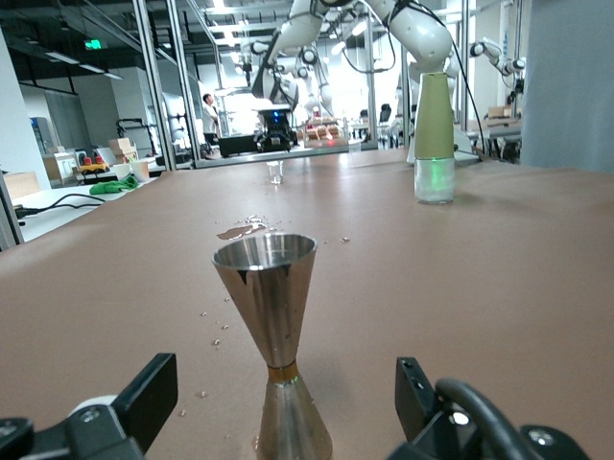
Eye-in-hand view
* **depth separation point x=379, y=265 to point x=590, y=88:** 1.0m
* **measured distance point x=557, y=103 to point x=387, y=261:** 1.7m
* **far object point x=578, y=376 vs point x=571, y=19:** Point x=571, y=19
* **straight-line distance point x=578, y=376 to point x=590, y=88:** 1.7m
* **deeper of point x=387, y=261 and point x=197, y=162:** Point x=197, y=162
